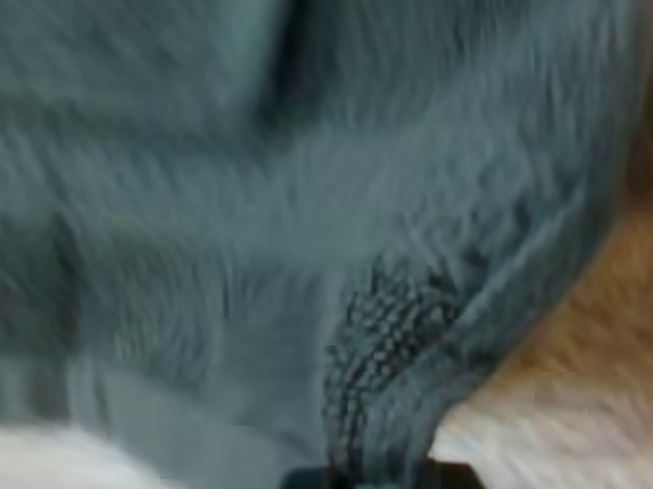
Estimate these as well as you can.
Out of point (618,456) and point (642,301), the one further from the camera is point (618,456).
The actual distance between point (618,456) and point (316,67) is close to 9.1 cm.
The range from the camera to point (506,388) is 14.7 cm.
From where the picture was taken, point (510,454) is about 16.2 cm away.
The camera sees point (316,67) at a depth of 14.5 cm.
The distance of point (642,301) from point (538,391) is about 2.0 cm.
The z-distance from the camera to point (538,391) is 14.5 cm.
